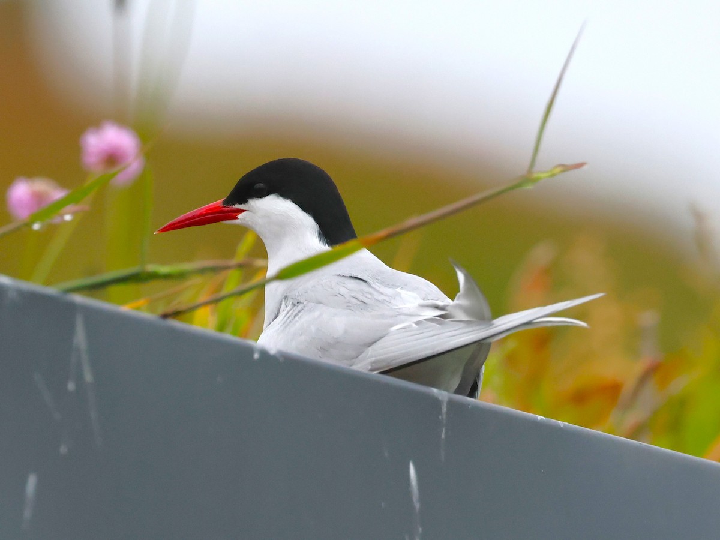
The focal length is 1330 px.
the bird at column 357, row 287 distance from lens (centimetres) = 55.1
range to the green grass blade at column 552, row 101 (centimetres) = 42.6
